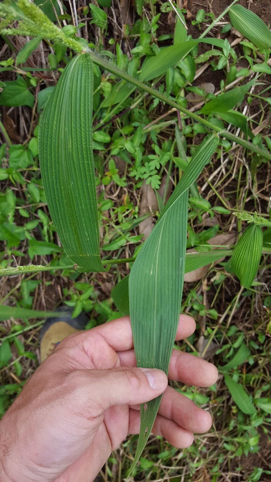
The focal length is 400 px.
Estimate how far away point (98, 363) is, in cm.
50.6
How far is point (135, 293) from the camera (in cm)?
42.8
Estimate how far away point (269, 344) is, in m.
0.631
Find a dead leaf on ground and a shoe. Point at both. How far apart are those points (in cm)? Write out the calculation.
Dead leaf on ground: pixel (147, 208), depth ≈ 61.6 cm
Shoe: pixel (59, 330), depth ≈ 68.6 cm
Difference across the image ≈ 25.0 cm
Depth difference = 68.6 - 61.6 = 7.0 cm
Total distance = √(difference across the image² + depth difference²) = √(25.0² + 7.0²) = 26.0 cm
